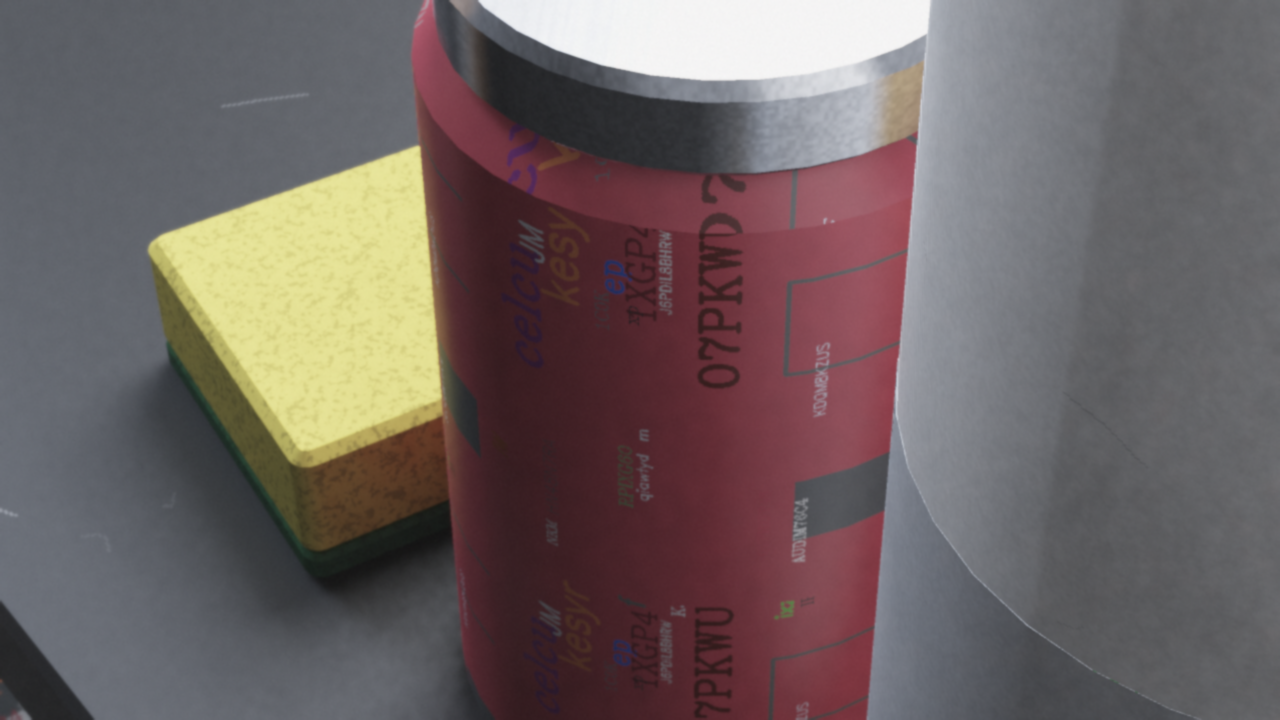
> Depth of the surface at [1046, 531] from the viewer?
217 mm
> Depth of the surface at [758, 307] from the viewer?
318 mm
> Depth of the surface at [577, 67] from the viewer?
303 mm
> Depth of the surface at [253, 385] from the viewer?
435 mm
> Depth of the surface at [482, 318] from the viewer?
340 mm
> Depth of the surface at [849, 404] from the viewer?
334 mm
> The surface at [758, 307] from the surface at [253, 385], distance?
145 mm
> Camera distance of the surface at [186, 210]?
521 mm
